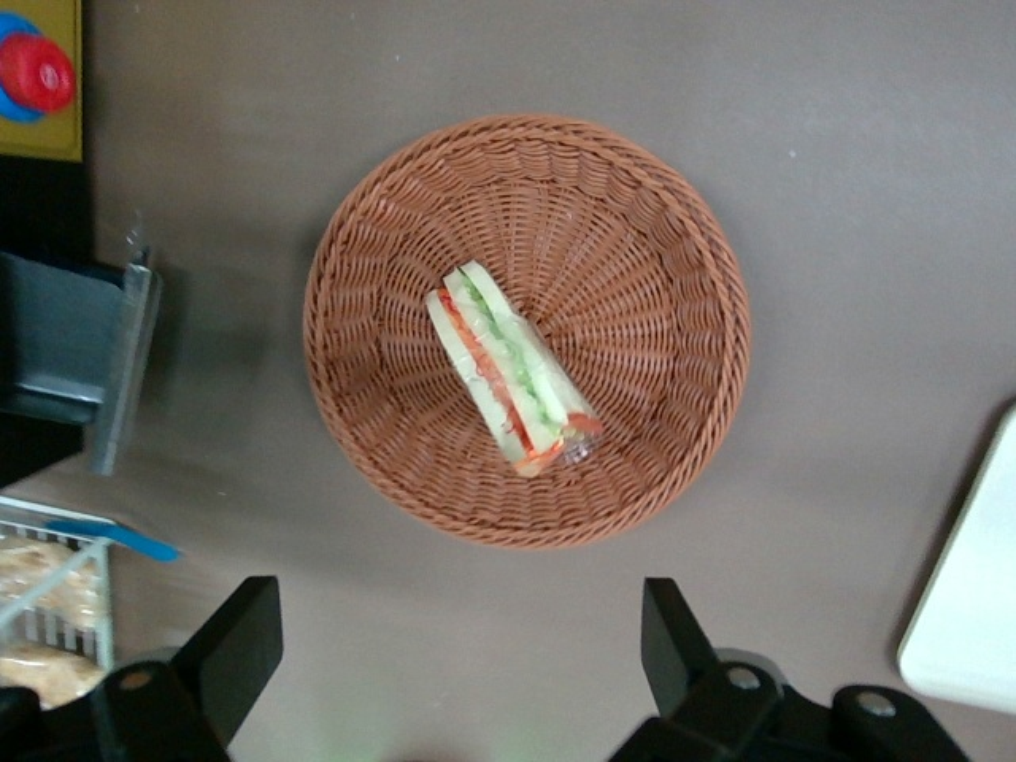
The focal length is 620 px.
Prompt: how wide the basket is? (Unit: centimeters) Just the number.
Response: 29.1

Prompt: whats closer to the camera the sandwich or the basket
Response: sandwich

